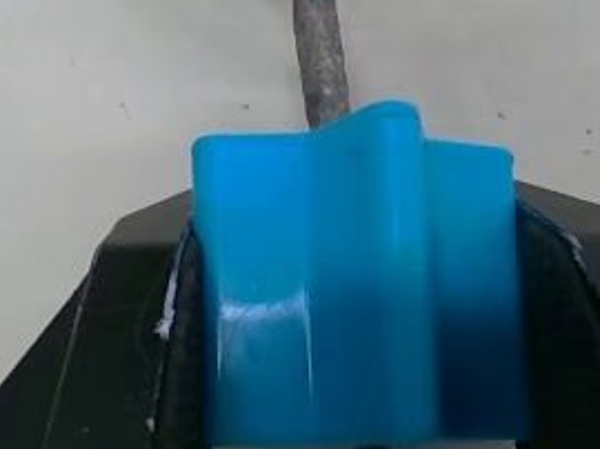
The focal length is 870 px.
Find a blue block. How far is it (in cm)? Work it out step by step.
Location: (356, 281)
Opposite edges: (349, 113), (369, 446)
Apparent span = sqrt((369 - 349)^2 + (446 - 113)^2) = 334 px
Physical span ≈ 3.0 cm
Distance = focal length * physical span / apparent span = 870 * 3.0 / 334 = 7.8 cm
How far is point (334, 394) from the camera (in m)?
0.078
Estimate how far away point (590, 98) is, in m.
0.108
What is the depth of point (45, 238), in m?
0.104
